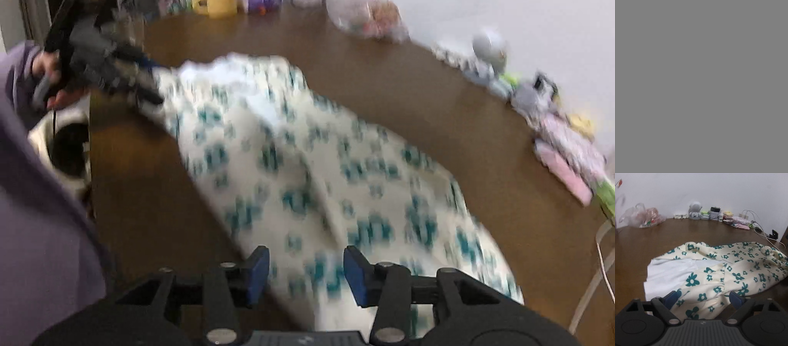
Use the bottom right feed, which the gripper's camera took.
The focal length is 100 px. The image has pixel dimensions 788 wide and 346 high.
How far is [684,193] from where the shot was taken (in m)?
0.614

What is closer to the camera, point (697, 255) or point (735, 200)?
point (697, 255)

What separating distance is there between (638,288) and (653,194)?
0.696 m

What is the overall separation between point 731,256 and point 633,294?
12.02 inches

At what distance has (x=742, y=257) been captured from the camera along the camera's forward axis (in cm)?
31.4

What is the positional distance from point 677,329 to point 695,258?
0.750 ft

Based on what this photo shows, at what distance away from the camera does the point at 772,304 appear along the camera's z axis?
71 mm

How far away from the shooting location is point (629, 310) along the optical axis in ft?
0.217

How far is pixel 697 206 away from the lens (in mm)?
633

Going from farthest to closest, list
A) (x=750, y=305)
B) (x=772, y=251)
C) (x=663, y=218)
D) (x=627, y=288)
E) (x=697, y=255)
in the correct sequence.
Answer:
(x=663, y=218) → (x=772, y=251) → (x=697, y=255) → (x=627, y=288) → (x=750, y=305)

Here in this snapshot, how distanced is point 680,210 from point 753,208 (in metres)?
0.672

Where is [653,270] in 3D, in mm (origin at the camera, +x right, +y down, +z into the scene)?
(-121, 26, 231)

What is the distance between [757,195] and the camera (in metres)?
0.689

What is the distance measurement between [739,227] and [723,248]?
1.227 ft

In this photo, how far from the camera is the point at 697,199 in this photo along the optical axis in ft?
2.183

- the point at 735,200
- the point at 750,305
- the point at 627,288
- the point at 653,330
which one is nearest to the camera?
the point at 653,330

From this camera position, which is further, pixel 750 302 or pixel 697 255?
pixel 697 255

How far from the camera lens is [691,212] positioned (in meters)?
0.681

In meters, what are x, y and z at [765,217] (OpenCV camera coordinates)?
(0.679, -0.475, 0.846)

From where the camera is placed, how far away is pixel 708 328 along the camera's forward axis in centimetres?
5.0

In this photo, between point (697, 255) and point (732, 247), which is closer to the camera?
point (697, 255)

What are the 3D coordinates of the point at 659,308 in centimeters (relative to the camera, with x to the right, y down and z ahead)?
(-3.7, 4.2, 7.3)

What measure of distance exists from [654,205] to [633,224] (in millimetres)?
236
